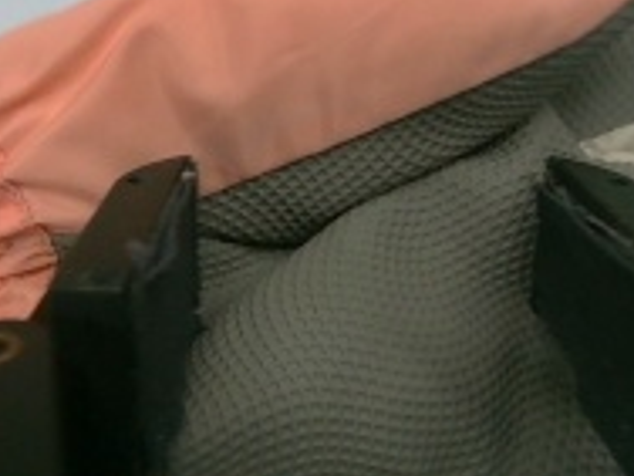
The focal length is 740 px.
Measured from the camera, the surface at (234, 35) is 9.4 cm away.
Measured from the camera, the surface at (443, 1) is 9.0 cm away.
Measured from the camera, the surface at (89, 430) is 7.2 cm away.
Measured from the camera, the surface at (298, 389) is 8.4 cm away.
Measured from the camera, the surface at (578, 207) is 8.7 cm away.
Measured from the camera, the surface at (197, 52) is 9.5 cm away.
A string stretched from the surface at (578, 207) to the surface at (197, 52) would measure 5.2 cm.
